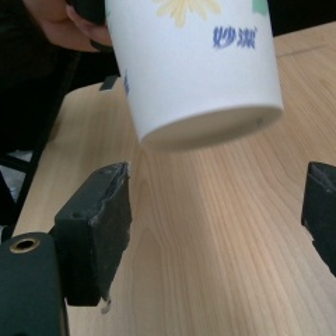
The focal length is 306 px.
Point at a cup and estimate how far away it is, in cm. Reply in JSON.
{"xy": [204, 84], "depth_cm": 8.9}
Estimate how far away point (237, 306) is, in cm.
18.9
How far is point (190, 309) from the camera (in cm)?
19.3
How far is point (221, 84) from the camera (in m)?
0.089
